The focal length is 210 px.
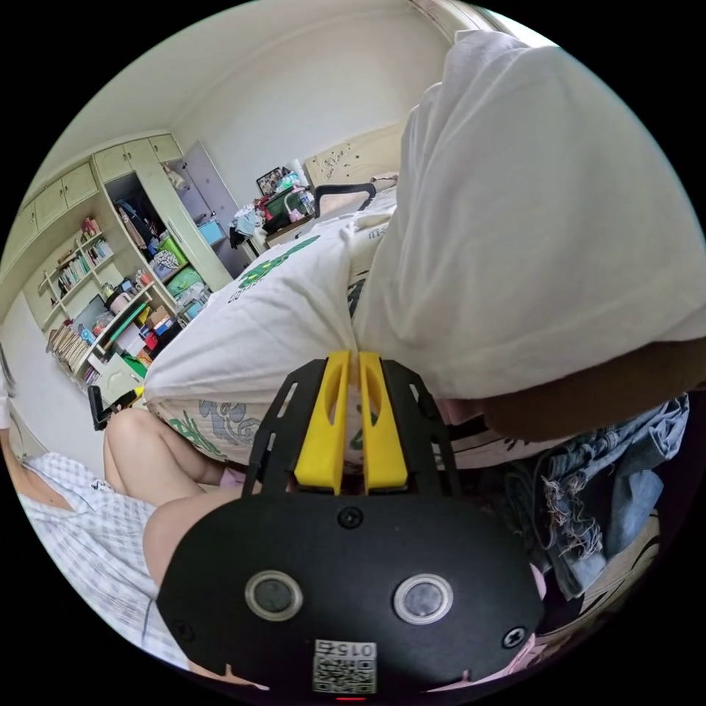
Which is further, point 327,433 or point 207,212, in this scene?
point 207,212

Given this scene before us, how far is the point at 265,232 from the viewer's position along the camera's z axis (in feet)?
6.61

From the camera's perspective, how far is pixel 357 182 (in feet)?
5.84

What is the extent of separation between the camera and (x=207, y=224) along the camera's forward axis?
213.5cm

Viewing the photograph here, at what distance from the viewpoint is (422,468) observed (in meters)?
0.06

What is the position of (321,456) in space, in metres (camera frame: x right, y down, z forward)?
(-0.011, 0.033, 0.065)

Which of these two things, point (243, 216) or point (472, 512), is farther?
point (243, 216)

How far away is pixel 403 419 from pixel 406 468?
0.02 metres

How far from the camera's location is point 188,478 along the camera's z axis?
15.67 inches

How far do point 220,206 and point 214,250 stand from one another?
2.176ft

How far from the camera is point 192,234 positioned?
1878 mm

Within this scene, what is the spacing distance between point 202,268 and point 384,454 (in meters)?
3.01

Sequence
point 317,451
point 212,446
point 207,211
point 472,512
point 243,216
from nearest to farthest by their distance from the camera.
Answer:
point 472,512, point 317,451, point 212,446, point 243,216, point 207,211

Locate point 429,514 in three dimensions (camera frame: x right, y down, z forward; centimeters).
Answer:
(2.0, 4.2, 4.3)

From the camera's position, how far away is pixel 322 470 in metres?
0.06

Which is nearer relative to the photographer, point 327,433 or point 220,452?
point 327,433

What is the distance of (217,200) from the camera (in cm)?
203.7

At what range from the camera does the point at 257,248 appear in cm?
207.9

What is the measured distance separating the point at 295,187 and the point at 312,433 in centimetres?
239.0

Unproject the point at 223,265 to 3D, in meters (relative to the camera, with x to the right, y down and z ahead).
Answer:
(-1.963, -1.387, 2.591)

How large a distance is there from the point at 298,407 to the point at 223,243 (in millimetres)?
3564

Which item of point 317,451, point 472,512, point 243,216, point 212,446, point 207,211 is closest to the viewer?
point 472,512

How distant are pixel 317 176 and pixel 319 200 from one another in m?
0.78
